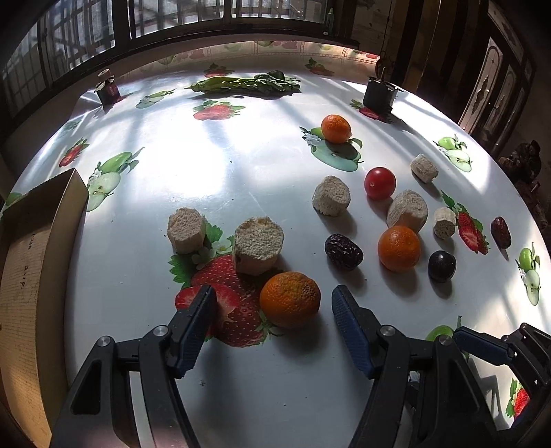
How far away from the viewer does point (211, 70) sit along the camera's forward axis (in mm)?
393

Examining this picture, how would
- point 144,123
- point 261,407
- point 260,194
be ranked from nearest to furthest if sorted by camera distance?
point 261,407, point 260,194, point 144,123

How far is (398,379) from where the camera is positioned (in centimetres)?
4.7

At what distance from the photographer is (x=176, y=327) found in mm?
75

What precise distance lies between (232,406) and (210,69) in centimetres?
60.4

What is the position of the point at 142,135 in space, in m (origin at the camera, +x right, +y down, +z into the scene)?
(-0.177, -0.130, 0.223)

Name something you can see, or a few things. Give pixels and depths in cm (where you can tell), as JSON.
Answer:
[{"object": "cardboard box", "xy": [38, 241]}, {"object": "bread chunk", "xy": [259, 245], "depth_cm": 11.8}, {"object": "tablecloth", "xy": [241, 165], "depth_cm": 18.7}, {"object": "tangerine", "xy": [290, 299], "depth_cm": 9.8}]

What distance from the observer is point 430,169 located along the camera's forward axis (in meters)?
0.181

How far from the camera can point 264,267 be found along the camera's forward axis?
122 mm

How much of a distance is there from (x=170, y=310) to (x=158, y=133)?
22.6 centimetres

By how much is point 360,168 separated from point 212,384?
0.731 ft

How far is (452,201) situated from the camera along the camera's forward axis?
189mm

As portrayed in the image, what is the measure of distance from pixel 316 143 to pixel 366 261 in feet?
0.470

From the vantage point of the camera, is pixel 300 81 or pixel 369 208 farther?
pixel 300 81

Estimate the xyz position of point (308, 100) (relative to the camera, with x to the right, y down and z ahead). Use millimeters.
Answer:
(55, -214, 295)

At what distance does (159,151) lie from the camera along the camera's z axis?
0.199 metres

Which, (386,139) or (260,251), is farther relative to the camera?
(386,139)

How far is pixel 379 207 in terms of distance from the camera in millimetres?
170
